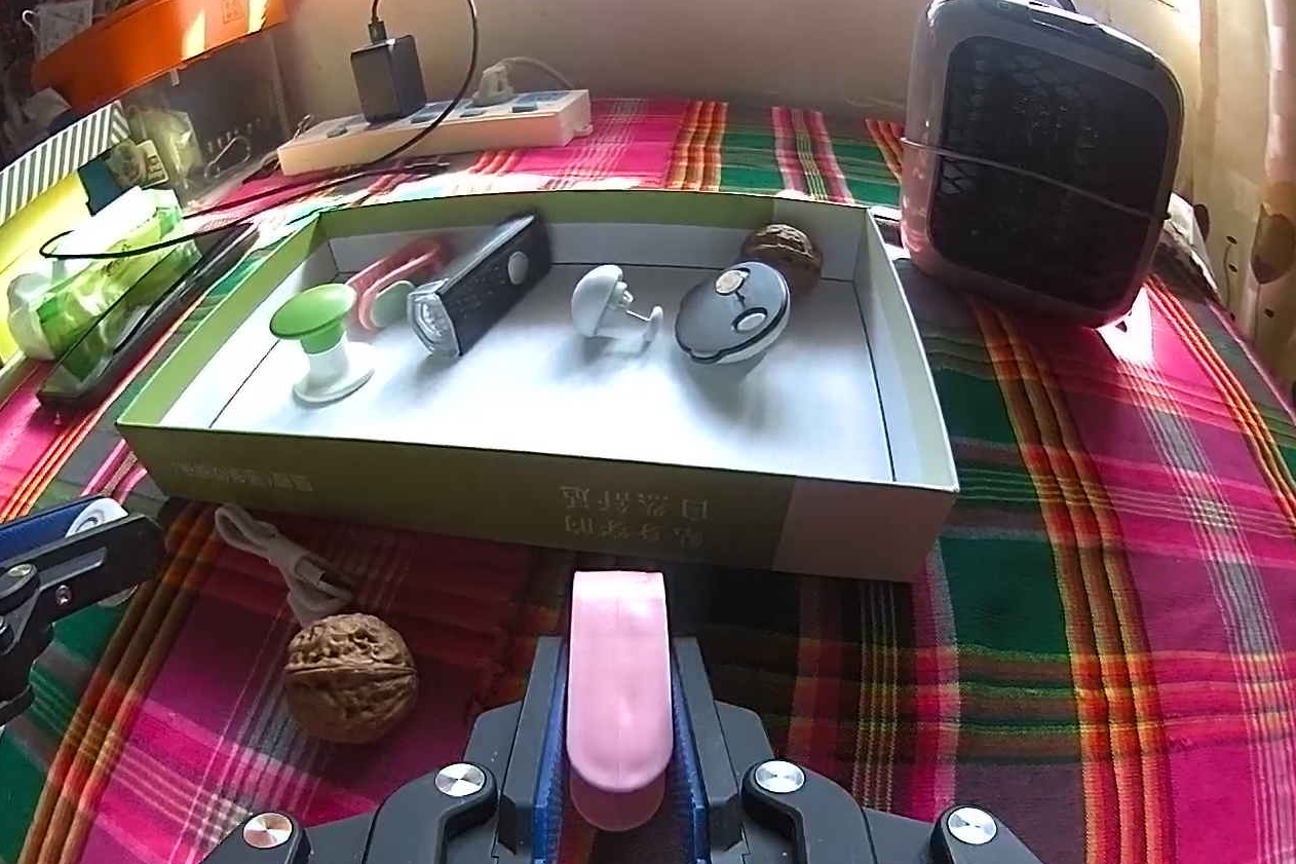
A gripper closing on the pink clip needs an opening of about 0.7 inches.
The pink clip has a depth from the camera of 4.1 inches.
